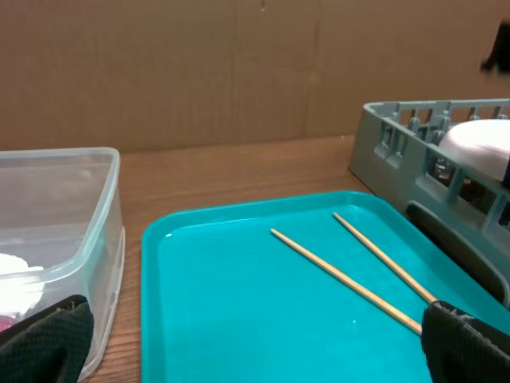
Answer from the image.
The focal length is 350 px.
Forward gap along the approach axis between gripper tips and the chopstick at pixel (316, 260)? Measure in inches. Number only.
8.9
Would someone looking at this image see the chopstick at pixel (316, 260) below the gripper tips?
no
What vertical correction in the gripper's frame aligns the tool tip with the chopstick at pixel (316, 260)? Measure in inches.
down by 6.0
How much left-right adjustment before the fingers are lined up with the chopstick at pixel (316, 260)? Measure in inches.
right by 2.4
